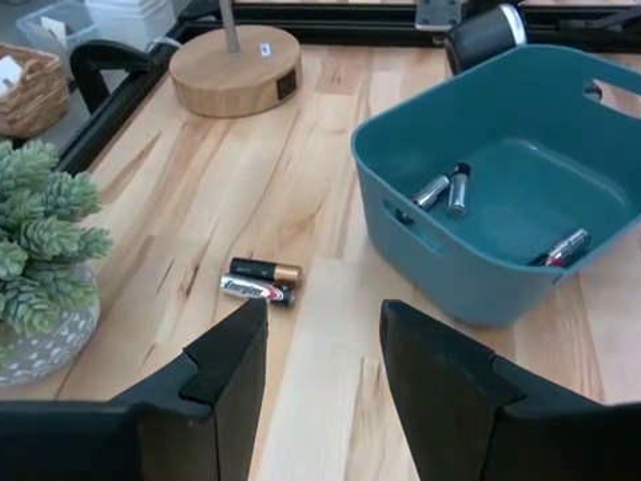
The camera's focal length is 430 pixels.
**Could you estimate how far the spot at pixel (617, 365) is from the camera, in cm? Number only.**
25.3

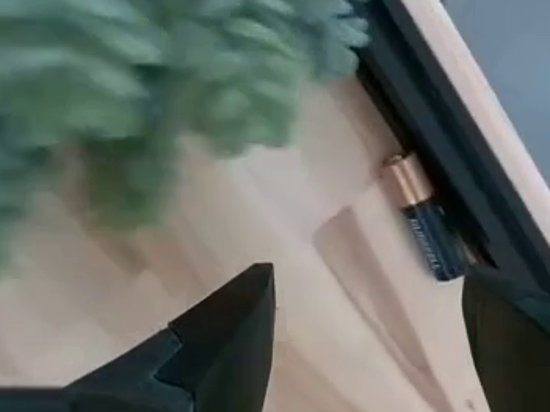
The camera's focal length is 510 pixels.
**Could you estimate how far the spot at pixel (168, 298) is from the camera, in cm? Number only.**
17.6

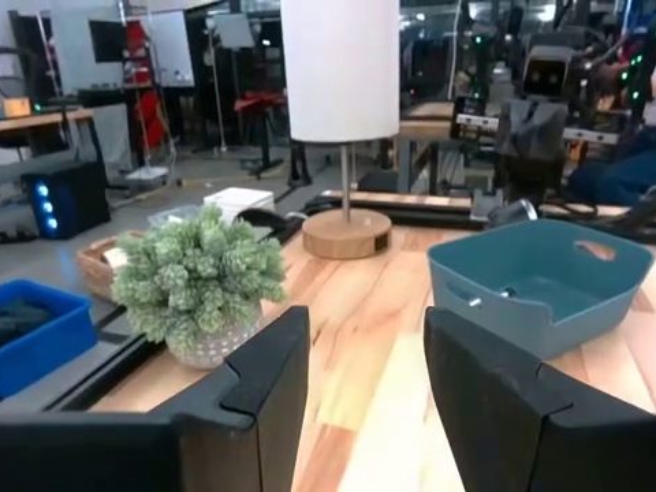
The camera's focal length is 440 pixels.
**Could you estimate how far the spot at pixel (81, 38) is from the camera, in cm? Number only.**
374.3

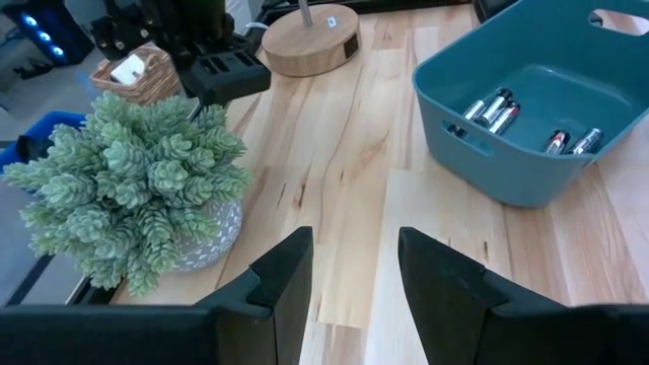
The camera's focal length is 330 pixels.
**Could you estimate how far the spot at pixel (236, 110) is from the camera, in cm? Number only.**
42.3

